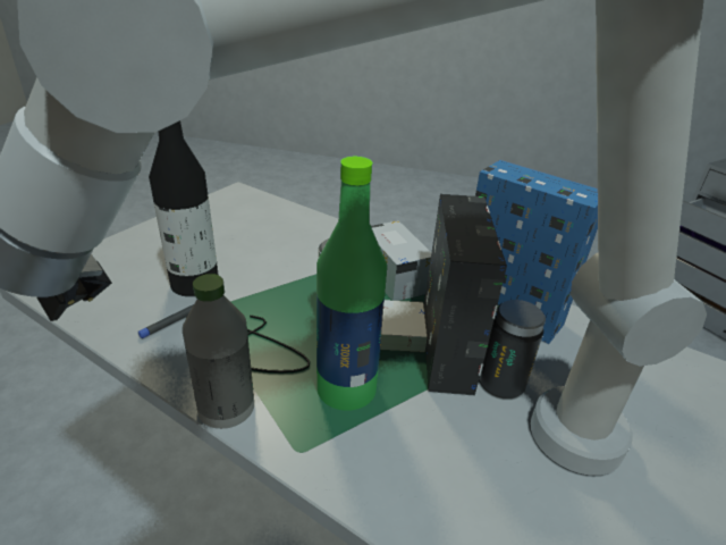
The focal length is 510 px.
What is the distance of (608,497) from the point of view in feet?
1.750

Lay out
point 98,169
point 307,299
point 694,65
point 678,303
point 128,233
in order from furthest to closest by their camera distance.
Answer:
point 128,233 > point 307,299 > point 678,303 > point 694,65 > point 98,169

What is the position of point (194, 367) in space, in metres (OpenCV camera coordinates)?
(-0.178, 0.100, 0.536)

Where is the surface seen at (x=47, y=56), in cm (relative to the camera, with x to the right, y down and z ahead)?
(-14.0, -9.6, 22.4)

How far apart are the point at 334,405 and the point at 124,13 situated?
484mm

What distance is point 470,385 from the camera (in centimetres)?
63.4

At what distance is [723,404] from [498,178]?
0.410 meters

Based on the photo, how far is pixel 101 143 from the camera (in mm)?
266

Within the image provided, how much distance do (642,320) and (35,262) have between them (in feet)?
1.505

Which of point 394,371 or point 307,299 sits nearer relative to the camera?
point 394,371

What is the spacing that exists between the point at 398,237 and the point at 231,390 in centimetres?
38.7

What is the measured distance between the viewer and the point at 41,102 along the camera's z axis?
0.258m

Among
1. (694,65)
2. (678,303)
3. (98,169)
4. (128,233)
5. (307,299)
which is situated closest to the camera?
(98,169)

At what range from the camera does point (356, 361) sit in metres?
0.571

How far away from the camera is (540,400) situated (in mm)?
598

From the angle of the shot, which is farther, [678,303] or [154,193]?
[154,193]

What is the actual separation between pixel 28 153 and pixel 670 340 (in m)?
0.509

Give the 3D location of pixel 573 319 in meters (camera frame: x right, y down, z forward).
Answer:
(0.327, 0.073, 0.786)

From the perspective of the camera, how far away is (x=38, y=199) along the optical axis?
0.275m

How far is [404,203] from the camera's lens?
9.602 feet

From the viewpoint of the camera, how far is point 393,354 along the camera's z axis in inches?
27.53
